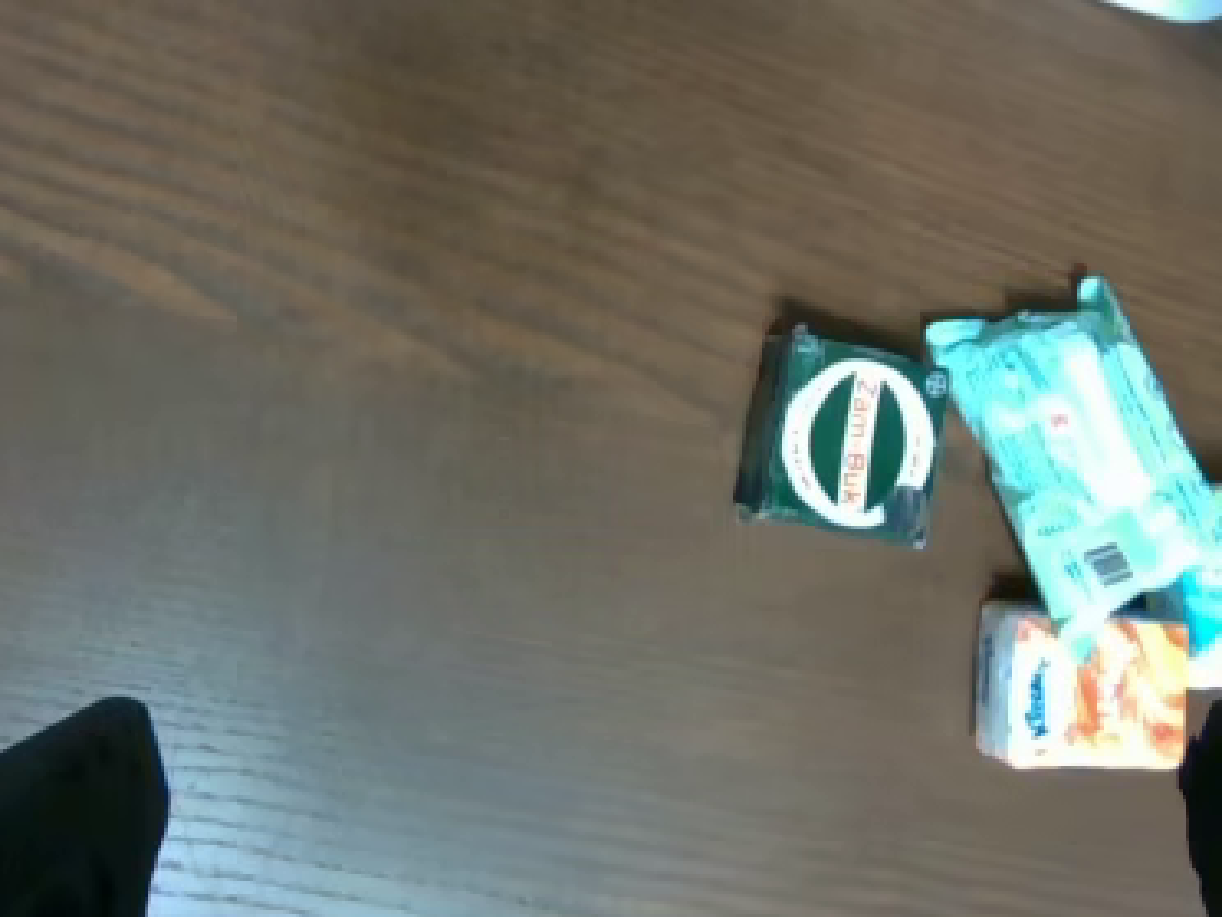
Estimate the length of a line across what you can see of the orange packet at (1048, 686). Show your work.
Actual size ≈ 7.6 cm
Endpoints: (973, 684), (1183, 690)
Apparent size = √((1183 - 973)² + (690 - 684)²) = 210 px
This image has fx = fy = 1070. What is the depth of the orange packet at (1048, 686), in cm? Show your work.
Distance = focal length × actual size / apparent size = 1070 × 7.6 / 210 = 38.7 cm
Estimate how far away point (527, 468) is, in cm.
35.1
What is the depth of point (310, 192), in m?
0.334
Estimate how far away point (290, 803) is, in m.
0.324
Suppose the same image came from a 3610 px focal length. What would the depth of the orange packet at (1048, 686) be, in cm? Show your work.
Distance = focal length × actual size / apparent size = 3610 × 7.6 / 210 = 130.6 cm
